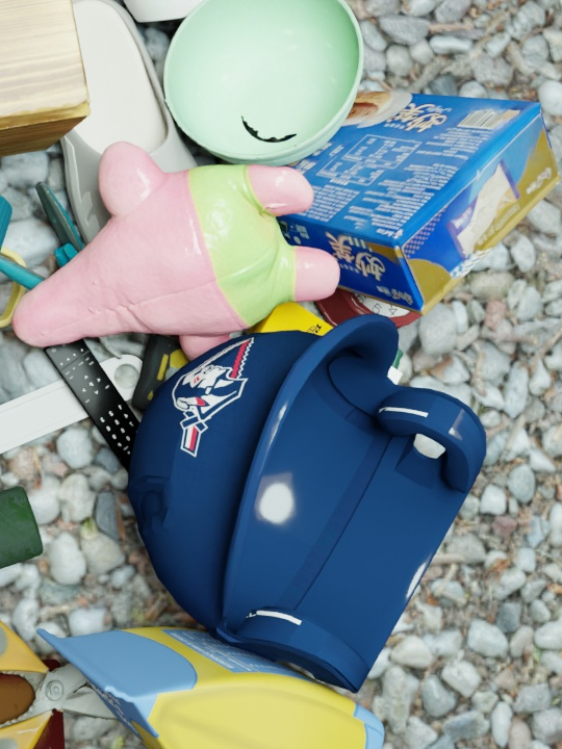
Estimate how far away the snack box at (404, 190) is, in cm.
72.5
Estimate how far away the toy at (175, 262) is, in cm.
68.5
